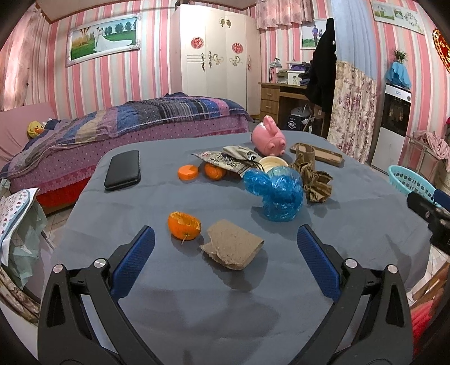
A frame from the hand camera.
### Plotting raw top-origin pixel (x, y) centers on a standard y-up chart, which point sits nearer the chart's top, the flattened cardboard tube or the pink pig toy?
The flattened cardboard tube

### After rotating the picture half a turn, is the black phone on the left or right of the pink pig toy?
Right

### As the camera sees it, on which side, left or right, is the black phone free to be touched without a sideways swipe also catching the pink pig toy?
Left

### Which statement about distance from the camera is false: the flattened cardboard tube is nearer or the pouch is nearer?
The pouch is nearer

